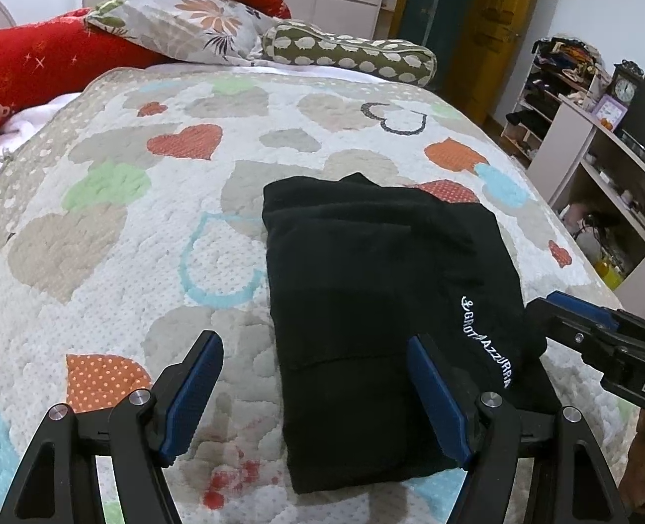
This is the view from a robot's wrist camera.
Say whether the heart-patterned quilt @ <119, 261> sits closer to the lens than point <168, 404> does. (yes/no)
no
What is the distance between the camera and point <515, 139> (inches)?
73.8
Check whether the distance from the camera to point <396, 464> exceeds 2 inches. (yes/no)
yes
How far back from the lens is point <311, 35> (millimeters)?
549
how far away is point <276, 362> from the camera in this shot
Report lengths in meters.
0.167
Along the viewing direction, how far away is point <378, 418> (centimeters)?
10.8
